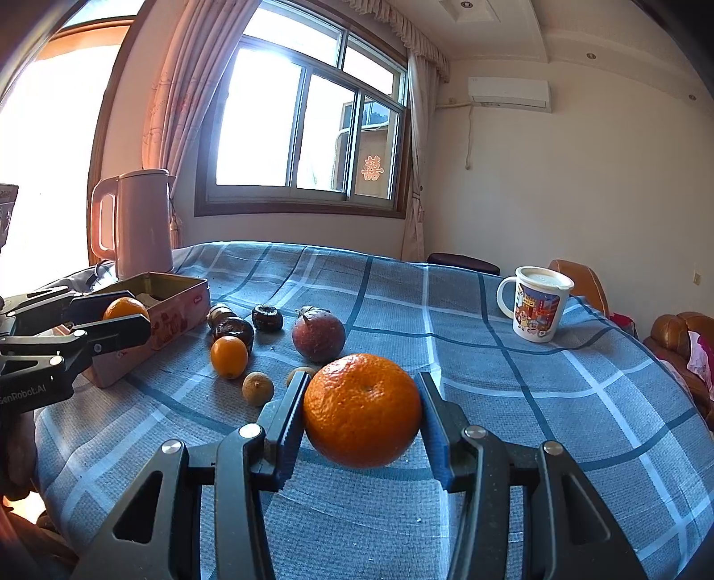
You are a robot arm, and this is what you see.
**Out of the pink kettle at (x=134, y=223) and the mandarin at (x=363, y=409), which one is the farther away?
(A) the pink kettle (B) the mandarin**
A

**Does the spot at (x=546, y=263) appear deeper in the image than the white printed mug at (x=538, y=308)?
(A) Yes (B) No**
A

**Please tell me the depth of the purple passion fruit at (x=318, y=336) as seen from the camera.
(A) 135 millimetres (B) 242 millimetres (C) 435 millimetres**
B

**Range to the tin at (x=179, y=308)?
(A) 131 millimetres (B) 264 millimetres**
B

